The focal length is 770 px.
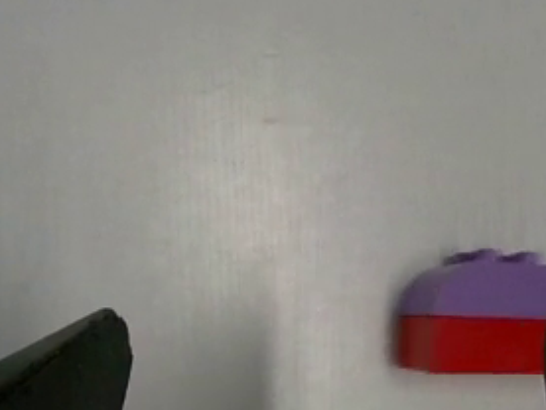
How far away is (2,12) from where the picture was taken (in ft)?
0.878

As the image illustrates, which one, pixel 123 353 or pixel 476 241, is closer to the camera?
pixel 123 353

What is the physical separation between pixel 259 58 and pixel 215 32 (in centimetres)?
1.7

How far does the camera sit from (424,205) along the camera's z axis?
28.8 cm

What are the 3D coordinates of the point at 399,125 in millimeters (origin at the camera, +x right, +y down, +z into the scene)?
(48, -30, 290)

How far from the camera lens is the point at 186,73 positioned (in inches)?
10.91

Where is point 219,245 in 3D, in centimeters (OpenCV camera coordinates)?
(-1.8, 1.4, 27.2)

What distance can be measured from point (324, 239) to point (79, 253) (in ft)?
0.274

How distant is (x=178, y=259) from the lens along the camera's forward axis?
0.268 metres

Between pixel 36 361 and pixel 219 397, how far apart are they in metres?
0.154

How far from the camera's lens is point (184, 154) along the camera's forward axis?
27.3 centimetres

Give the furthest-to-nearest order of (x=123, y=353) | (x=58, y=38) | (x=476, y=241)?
(x=476, y=241), (x=58, y=38), (x=123, y=353)

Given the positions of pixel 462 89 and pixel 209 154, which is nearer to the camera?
pixel 209 154

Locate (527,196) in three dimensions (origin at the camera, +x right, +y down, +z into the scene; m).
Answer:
(0.101, -0.004, 0.298)

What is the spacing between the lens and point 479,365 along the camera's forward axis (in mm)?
252

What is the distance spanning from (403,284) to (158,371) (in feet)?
0.303

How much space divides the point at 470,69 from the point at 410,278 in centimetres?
8.6

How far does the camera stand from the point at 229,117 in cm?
27.8

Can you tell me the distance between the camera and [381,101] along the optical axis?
290 mm

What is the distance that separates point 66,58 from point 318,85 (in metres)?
0.087

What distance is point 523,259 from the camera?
265 mm

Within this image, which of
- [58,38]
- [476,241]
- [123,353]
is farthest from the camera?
[476,241]
